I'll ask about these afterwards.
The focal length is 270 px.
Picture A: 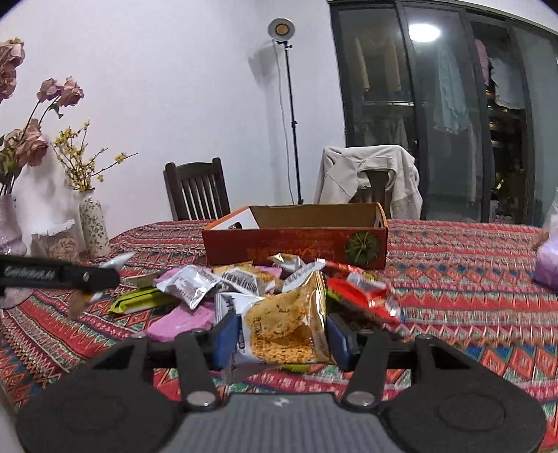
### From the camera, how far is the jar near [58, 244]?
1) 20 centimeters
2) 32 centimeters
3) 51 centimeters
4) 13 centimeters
3

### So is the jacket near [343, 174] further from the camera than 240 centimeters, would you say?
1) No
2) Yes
1

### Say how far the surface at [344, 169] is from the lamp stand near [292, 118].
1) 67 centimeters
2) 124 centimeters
1

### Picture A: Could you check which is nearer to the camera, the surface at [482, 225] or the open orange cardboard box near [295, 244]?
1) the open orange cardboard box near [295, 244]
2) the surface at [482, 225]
1

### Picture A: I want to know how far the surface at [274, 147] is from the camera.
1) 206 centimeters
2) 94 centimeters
1

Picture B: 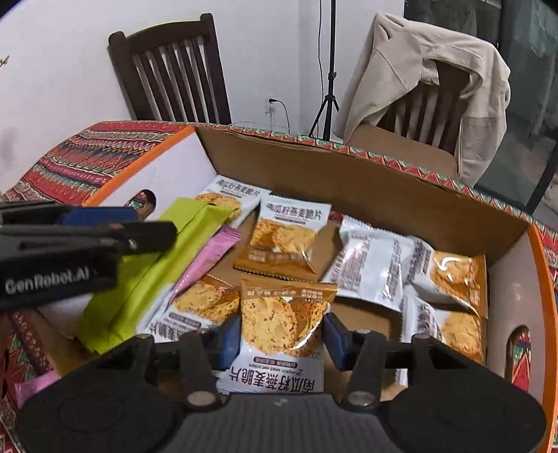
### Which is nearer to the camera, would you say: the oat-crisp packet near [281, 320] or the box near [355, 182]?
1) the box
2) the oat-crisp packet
2

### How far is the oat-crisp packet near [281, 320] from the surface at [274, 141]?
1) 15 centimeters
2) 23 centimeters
1

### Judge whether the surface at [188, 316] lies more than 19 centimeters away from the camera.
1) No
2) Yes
1

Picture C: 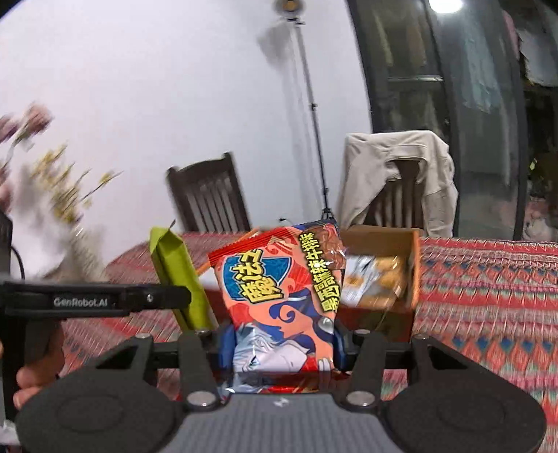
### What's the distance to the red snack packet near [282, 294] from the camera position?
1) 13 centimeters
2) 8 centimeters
1

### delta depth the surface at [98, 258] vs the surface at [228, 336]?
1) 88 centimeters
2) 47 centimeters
2

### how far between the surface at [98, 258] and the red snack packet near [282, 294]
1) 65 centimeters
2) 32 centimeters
1

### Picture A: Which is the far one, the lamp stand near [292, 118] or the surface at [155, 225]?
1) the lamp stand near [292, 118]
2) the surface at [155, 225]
1

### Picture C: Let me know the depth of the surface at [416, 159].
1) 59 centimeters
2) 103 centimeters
2

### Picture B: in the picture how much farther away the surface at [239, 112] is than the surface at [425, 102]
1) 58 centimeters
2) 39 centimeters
2

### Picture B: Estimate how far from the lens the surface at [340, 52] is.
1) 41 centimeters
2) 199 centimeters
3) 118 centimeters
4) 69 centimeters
3

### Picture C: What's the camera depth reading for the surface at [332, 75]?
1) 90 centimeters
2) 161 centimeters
2

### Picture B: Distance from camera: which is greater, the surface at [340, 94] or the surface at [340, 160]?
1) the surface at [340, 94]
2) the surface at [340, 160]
1

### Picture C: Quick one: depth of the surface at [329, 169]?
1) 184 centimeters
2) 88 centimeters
1

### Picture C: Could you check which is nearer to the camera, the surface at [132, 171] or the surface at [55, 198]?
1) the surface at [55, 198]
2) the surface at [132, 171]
1

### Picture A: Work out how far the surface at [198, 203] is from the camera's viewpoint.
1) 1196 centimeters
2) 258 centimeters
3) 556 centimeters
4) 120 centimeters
4

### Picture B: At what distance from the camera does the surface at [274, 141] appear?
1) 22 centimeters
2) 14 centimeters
1

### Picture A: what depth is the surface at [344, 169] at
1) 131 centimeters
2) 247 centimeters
1

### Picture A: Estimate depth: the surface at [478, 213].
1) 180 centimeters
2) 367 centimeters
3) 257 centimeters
1

